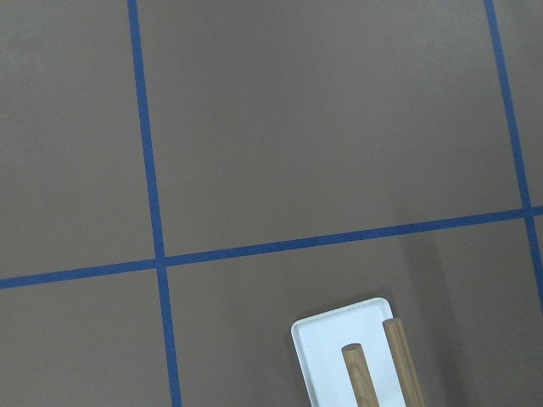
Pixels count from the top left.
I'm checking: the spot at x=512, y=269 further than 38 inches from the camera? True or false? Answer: false
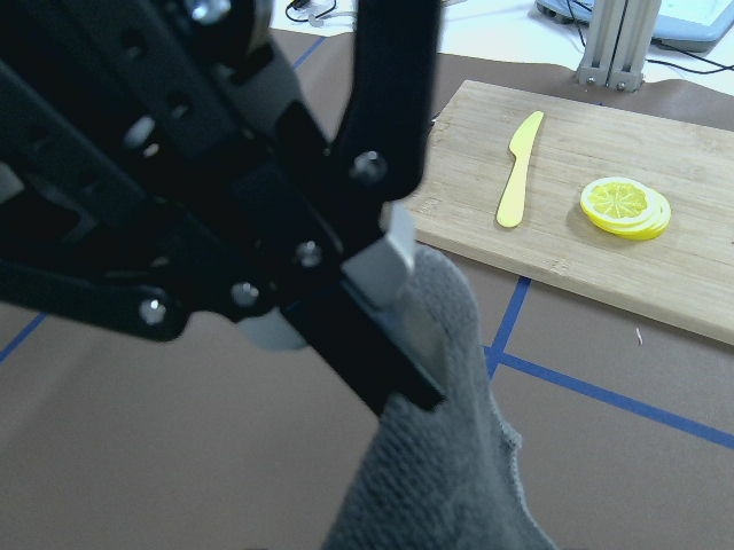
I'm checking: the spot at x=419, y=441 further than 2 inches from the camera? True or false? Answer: true
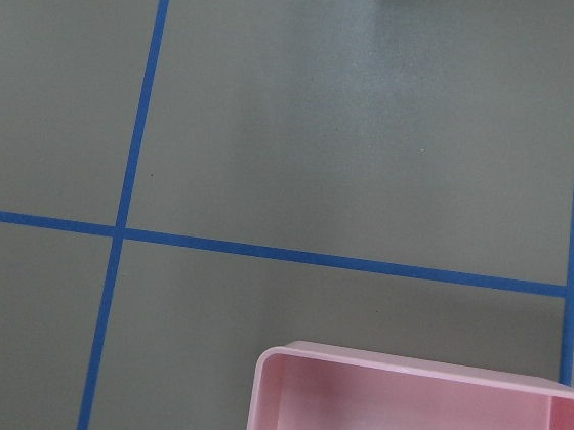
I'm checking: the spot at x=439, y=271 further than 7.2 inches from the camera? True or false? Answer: true
